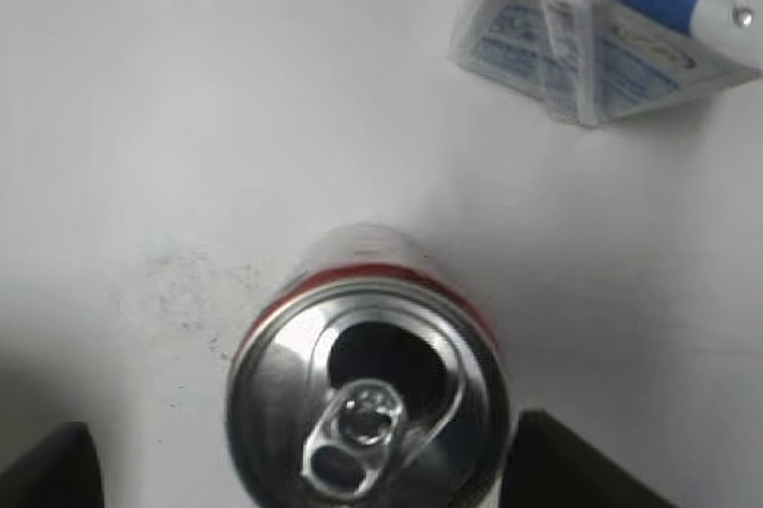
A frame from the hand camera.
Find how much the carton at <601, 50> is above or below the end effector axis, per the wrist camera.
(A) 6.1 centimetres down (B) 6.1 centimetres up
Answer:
B
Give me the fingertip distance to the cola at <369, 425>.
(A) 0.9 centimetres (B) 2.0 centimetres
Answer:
B
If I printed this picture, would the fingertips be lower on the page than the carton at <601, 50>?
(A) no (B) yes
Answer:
B
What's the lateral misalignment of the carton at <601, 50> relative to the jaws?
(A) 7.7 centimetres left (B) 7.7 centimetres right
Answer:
B
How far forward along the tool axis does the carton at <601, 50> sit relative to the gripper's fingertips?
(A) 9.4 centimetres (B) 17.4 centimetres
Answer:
A
